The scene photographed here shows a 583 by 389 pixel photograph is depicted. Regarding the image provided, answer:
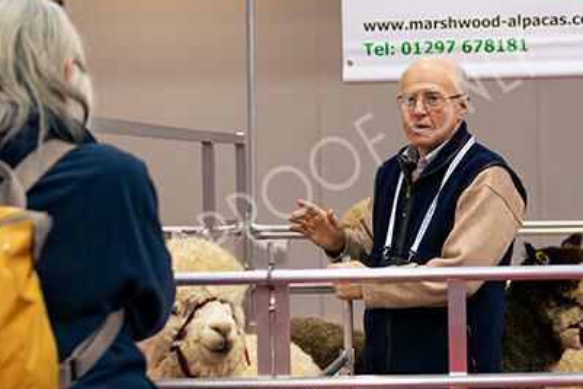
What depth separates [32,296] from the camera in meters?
1.49

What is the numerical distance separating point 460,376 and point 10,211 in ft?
3.67

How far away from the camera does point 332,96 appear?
729 centimetres

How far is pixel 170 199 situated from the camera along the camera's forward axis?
7.43 meters

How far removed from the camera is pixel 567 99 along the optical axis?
7.10 m

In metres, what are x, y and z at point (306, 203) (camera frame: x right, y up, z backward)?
(0.04, -0.03, -2.85)

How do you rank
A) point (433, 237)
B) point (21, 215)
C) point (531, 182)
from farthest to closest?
point (531, 182) → point (433, 237) → point (21, 215)

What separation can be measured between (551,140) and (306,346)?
341cm

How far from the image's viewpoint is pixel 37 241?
148 cm

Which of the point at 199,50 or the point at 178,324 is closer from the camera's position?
the point at 178,324

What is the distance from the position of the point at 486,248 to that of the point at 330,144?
4.78m

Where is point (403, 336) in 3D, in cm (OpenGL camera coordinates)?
(30, -37, -273)

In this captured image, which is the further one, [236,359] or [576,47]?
[576,47]

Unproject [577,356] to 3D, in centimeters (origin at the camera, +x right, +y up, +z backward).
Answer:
(110, -62, -391)

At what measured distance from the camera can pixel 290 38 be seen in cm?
731

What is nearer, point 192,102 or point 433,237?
point 433,237

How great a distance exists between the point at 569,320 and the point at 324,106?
4.18 meters

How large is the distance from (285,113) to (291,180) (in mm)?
479

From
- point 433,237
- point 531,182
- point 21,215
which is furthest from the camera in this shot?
point 531,182

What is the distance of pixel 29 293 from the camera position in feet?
4.86

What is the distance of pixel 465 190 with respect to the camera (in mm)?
2651

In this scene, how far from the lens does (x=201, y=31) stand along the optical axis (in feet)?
24.2

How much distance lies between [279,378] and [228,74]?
5.28m
